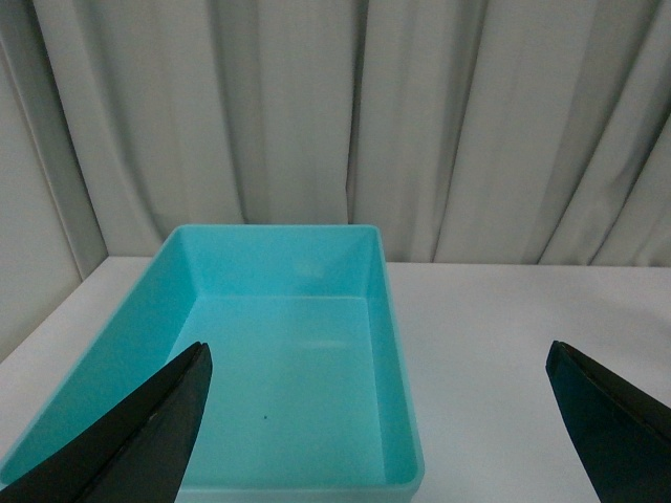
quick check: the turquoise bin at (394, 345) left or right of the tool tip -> right
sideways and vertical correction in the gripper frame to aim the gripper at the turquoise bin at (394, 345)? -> right: 0.036 m and down: 0.146 m
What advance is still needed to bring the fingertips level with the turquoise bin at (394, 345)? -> 0.163 m
